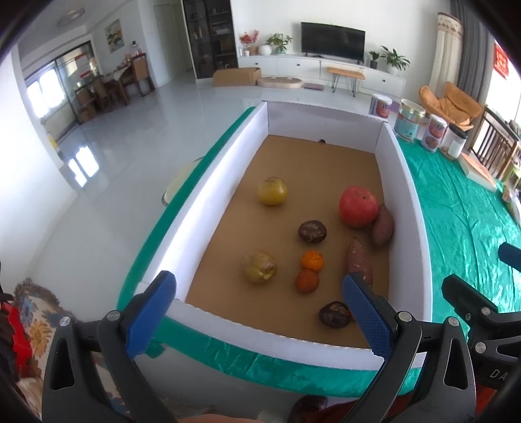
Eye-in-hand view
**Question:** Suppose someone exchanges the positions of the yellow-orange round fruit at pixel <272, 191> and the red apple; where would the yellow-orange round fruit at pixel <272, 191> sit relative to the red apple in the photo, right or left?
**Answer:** right

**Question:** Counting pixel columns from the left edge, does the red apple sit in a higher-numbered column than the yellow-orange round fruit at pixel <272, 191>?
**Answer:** yes

